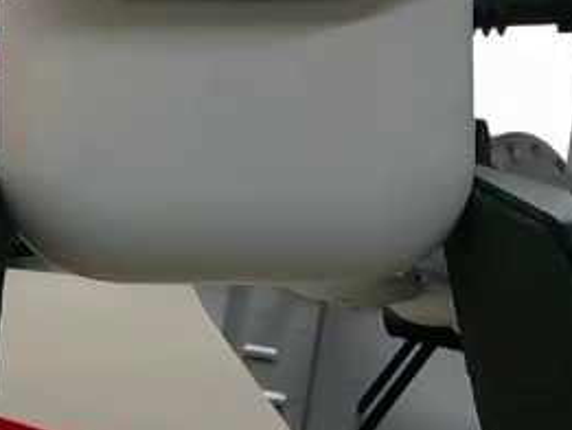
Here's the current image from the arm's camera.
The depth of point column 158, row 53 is 0.08 metres.
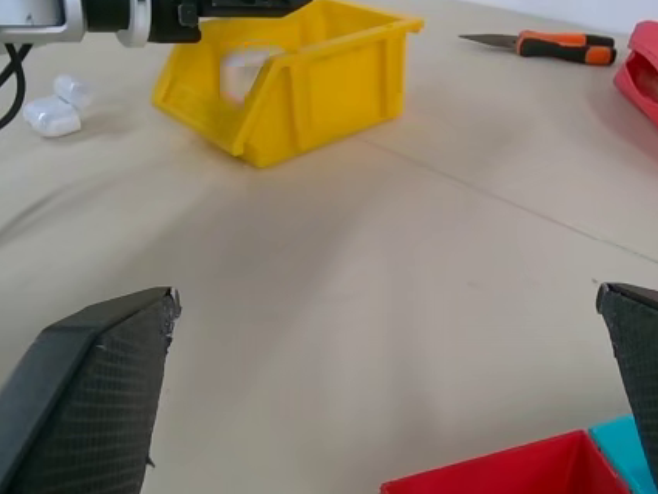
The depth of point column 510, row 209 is 0.39 metres.
